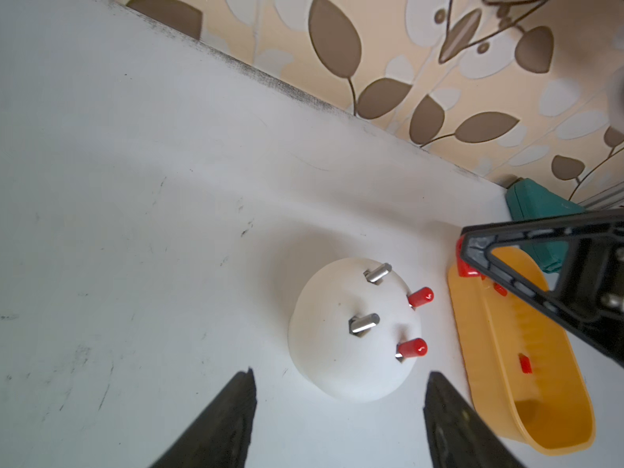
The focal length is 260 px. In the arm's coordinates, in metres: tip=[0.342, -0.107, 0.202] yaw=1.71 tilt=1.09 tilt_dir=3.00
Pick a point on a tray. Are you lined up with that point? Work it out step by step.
Tray: at (536, 409)
Where the gripper would land if lowered straight down: (242, 400)
Gap right in the picture ≈ 0.411 m
Gap up in the picture ≈ -0.007 m
Picture right, in the arm's axes = (cos(yaw), sin(yaw)) = (cos(1.71), sin(1.71)) = (-0.139, 0.990)
Picture up, in the arm's axes = (-sin(yaw), cos(yaw)) = (-0.990, -0.139)
Move = gap right * picture right + gap up * picture up = 0.411 * (-0.139, 0.990) + (-0.007) * (-0.990, -0.139) = (-0.050, 0.408) m
New position = tip + move = (0.342, -0.107) + (-0.050, 0.408) = (0.292, 0.301) m
Length of the move = sqrt((-0.050)^2 + 0.408^2) = 0.411 m
Lined up (within 0.02 m)? 0.411 >= 0.02, so no
